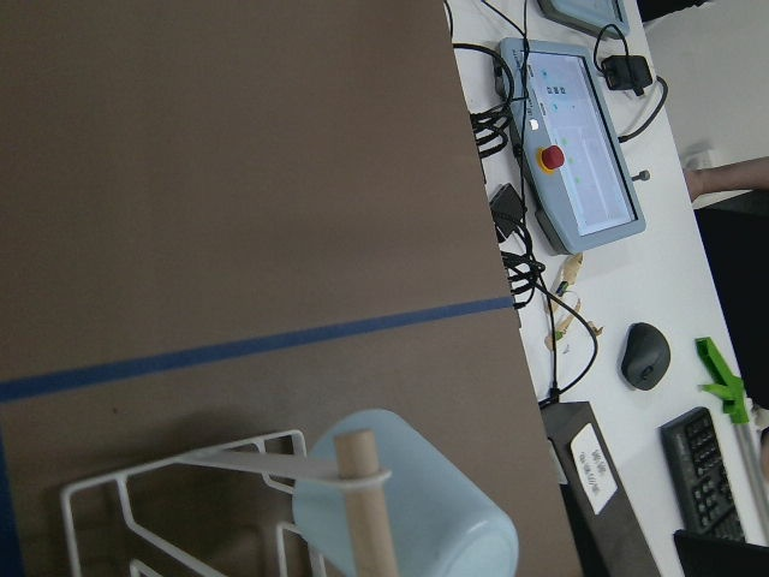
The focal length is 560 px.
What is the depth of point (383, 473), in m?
0.185
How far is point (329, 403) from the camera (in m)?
0.378
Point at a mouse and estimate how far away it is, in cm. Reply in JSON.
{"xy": [647, 349], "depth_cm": 78.2}
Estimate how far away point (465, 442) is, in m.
0.443
